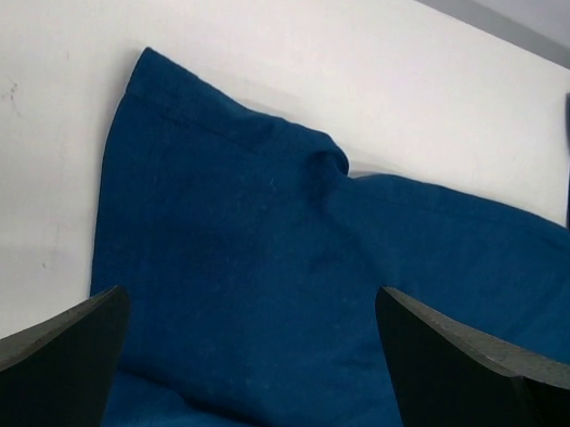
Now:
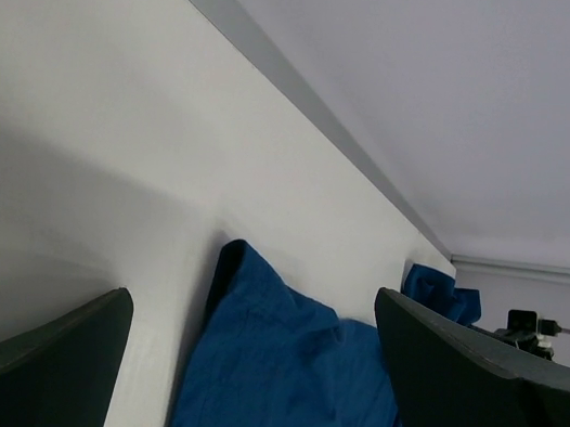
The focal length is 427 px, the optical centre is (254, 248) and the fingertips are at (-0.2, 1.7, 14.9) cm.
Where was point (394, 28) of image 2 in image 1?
out of view
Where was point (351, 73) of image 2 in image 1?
out of view
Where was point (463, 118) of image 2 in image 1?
out of view
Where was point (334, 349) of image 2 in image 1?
[347, 187]
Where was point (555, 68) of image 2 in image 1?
out of view
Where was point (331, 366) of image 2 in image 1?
[364, 217]
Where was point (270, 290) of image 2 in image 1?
[183, 92]
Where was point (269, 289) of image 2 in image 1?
[181, 91]
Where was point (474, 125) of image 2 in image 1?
out of view
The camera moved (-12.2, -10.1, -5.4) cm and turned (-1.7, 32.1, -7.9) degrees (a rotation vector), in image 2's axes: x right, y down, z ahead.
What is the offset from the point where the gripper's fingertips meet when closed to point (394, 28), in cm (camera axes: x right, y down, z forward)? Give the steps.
In image 1: out of view, so can't triangulate
Estimated depth ≈ 21.1 cm
Right of the camera ≈ 7.0 cm
Down from the camera ≈ -11.0 cm
Offset = (right, down, depth) - fingertips = (7.0, -11.0, 21.1) - (-0.2, 1.7, 14.9) = (7.2, -12.7, 6.2) cm
Is that point where the fingertips would close? no
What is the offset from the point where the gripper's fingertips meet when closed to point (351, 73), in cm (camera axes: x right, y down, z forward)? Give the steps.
In image 1: out of view, so can't triangulate
Estimated depth ≈ 25.9 cm
Right of the camera = (x - centre x) * depth / focal length = (351 - 254) * 25.9 / 427 = 5.9 cm
Down from the camera = (y - centre y) * depth / focal length = (73 - 248) * 25.9 / 427 = -10.6 cm
Offset = (right, down, depth) - fingertips = (5.9, -10.6, 25.9) - (-0.2, 1.7, 14.9) = (6.1, -12.3, 11.0) cm
Is that point where the fingertips would close? no
